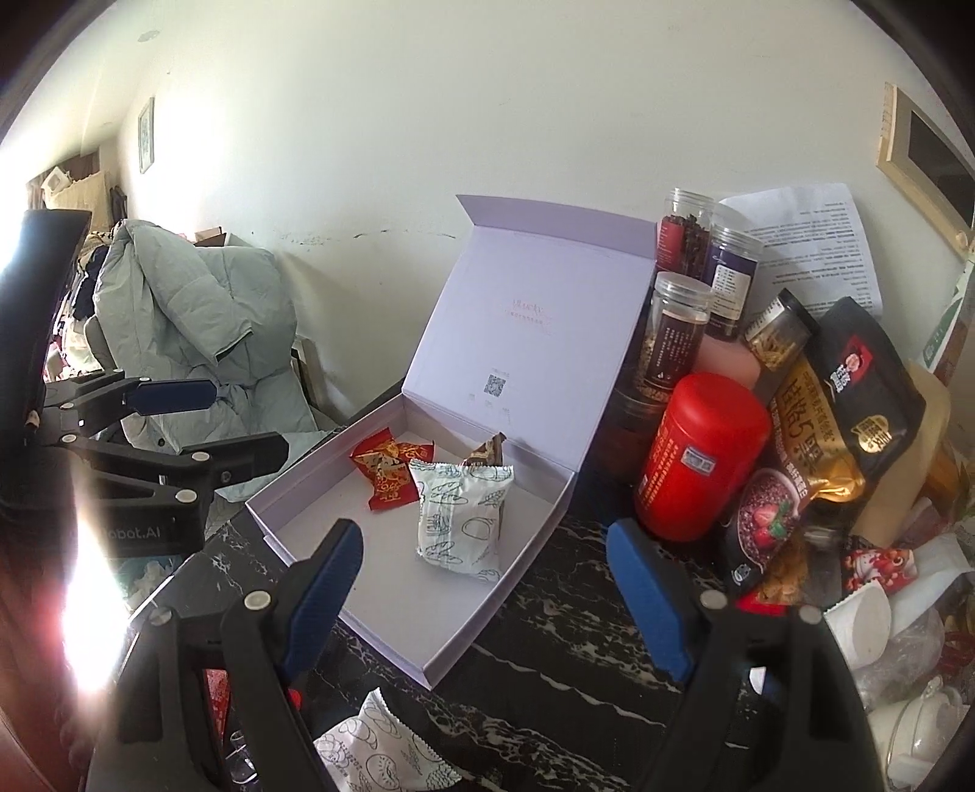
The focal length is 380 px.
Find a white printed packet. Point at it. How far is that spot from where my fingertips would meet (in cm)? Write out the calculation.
Where the fingertips would meet: pixel (487, 525), depth ≈ 12.9 cm
White printed packet: pixel (460, 517), depth ≈ 28.5 cm
Forward = object depth − fingertip depth = 28.5 − 12.9 = 15.6 cm
Right of the fingertips ≈ -1.9 cm
Down from the fingertips ≈ 3.8 cm
Straight-line distance = √(forward² + right² + down²) = √(15.6² + (-1.9)² + 3.8²) = 16.2 cm
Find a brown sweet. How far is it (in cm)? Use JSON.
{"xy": [487, 453], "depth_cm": 34.7}
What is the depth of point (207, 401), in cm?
18.2
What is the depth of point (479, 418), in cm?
38.8
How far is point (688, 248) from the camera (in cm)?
33.7
